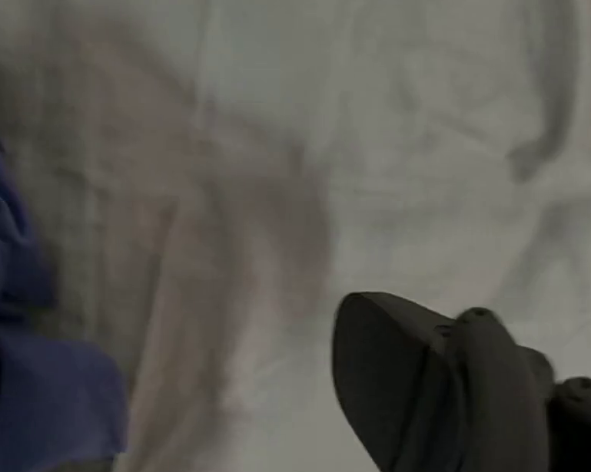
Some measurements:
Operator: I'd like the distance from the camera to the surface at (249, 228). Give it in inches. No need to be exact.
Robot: Depth: 5 in.
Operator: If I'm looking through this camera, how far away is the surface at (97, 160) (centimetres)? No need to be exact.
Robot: Approximately 13 cm.
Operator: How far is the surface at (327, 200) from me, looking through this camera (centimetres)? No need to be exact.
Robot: 14 cm from the camera.
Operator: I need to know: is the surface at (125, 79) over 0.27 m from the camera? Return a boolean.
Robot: False
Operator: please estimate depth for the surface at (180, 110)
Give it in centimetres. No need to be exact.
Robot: It's about 13 cm away.
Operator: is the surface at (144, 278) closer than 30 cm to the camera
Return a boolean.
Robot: True
